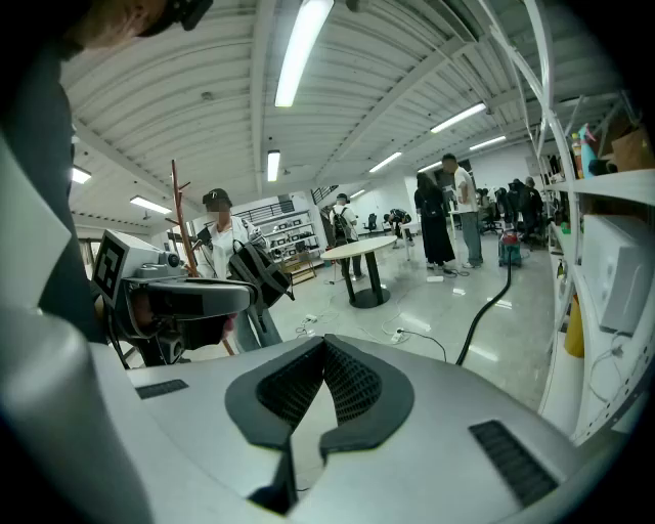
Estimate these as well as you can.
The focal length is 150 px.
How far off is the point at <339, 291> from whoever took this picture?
About 2.71 m from the camera.
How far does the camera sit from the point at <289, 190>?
The depth is 4.64 m.
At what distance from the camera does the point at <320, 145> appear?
Depth: 3.01 m.
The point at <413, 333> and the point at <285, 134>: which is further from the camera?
It would be the point at <285, 134>.
